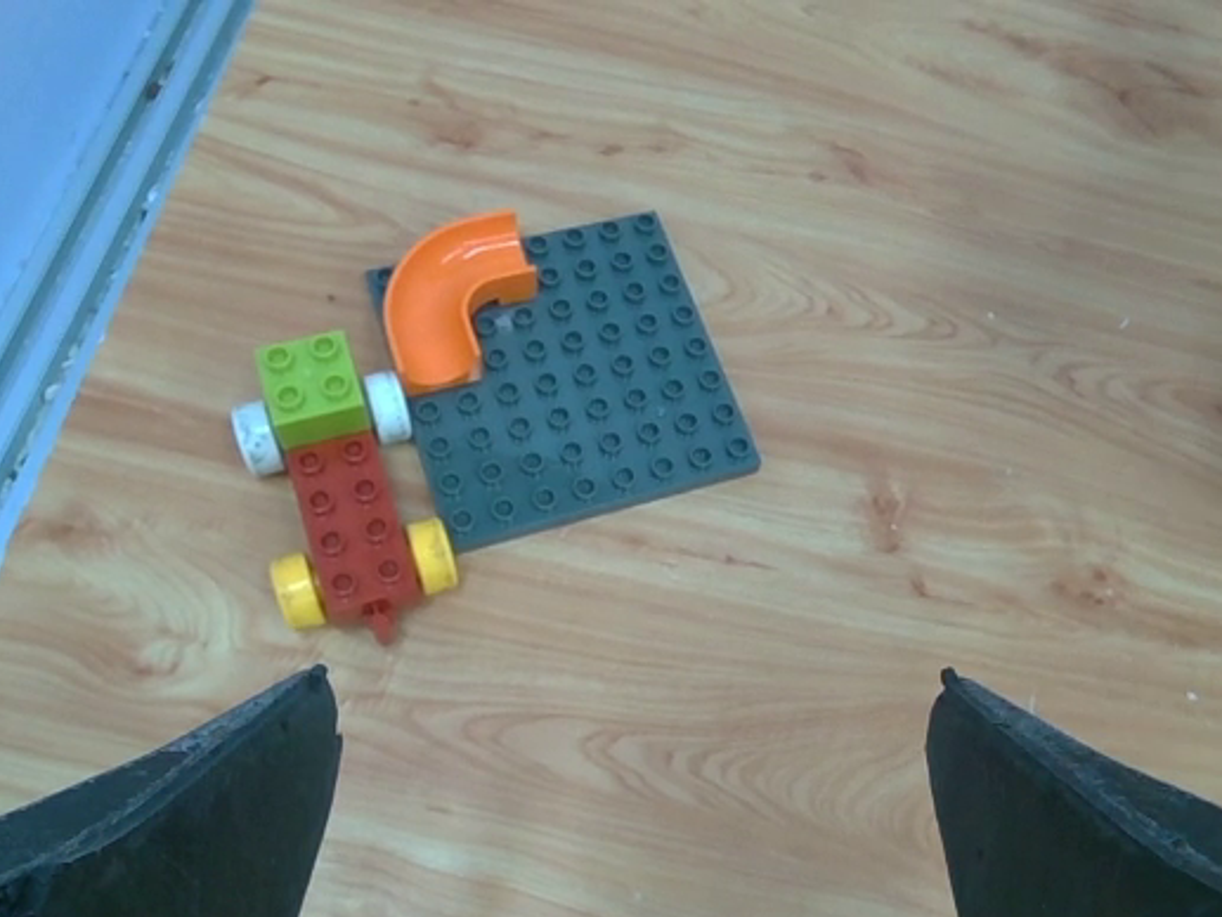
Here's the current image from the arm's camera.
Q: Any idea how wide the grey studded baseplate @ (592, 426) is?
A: I'd estimate 12.5 cm.
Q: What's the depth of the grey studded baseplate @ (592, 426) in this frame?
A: 40.5 cm.
